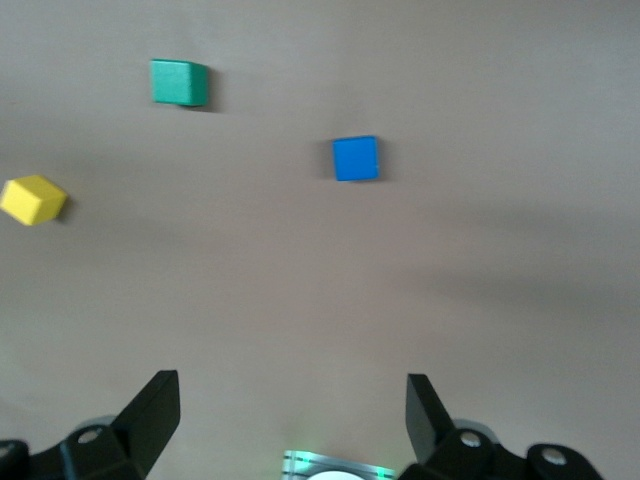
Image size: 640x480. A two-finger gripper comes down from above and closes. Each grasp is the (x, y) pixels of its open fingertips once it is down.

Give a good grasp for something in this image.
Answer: [[327, 159], [385, 154]]

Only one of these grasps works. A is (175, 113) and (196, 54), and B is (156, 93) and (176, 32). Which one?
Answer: A

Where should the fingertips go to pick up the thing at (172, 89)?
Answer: [[177, 45], [191, 119]]

